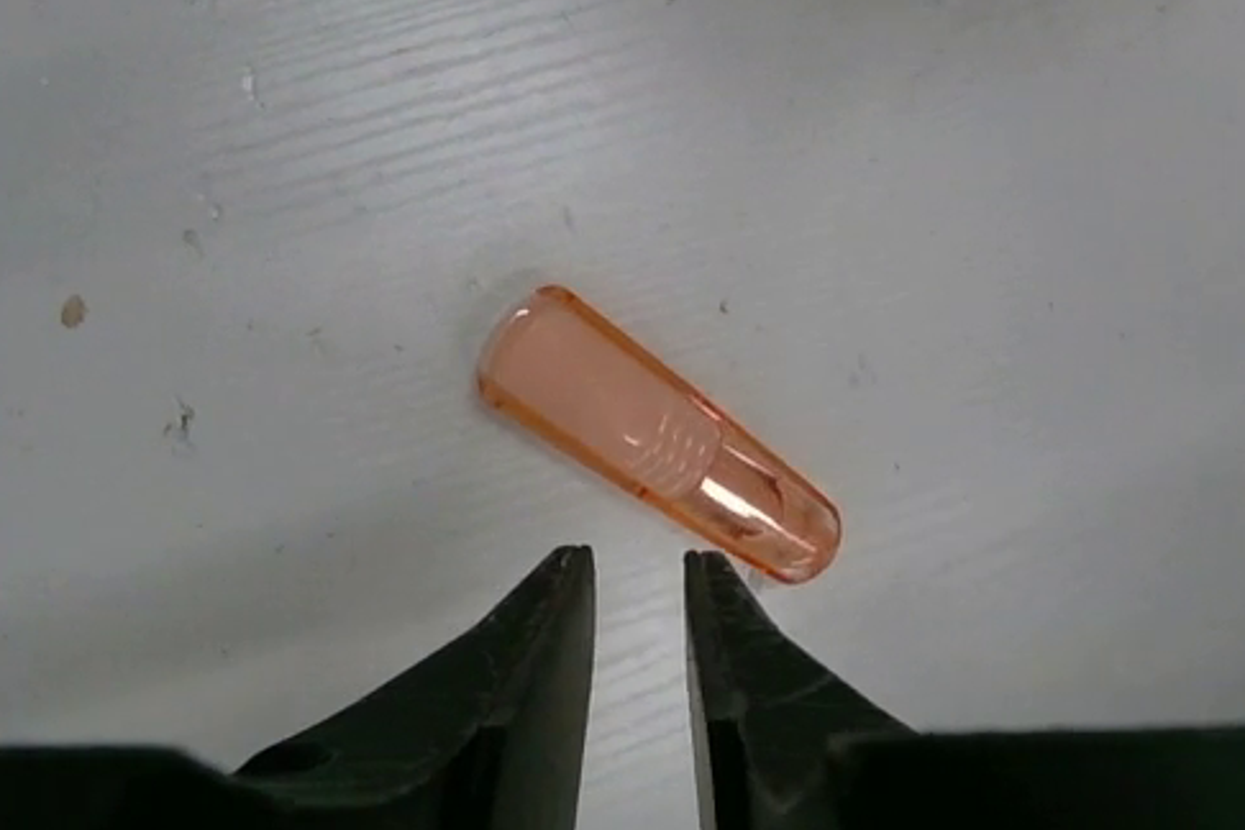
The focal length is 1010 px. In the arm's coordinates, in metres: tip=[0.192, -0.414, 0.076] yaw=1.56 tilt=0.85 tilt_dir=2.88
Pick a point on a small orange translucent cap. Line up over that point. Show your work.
Small orange translucent cap: pixel (659, 434)
Going straight down, the gripper lands at: (563, 517)
Gap right in the picture ~ 0.018 m
Gap up in the picture ~ 0.017 m
Picture right, in the arm's axes = (cos(yaw), sin(yaw)) = (cos(1.56), sin(1.56)) = (0.011, 1.000)
Picture up, in the arm's axes = (-sin(yaw), cos(yaw)) = (-1.000, 0.011)
Move = gap right * picture right + gap up * picture up = 0.018 * (0.011, 1.000) + 0.017 * (-1.000, 0.011) = (-0.017, 0.018) m
New position = tip + move = (0.192, -0.414) + (-0.017, 0.018) = (0.175, -0.396) m
Length of the move = sqrt((-0.017)**2 + 0.018**2) = 0.025 m
Lined up to begin with (within 0.02 m)? 0.025 >= 0.02, so no
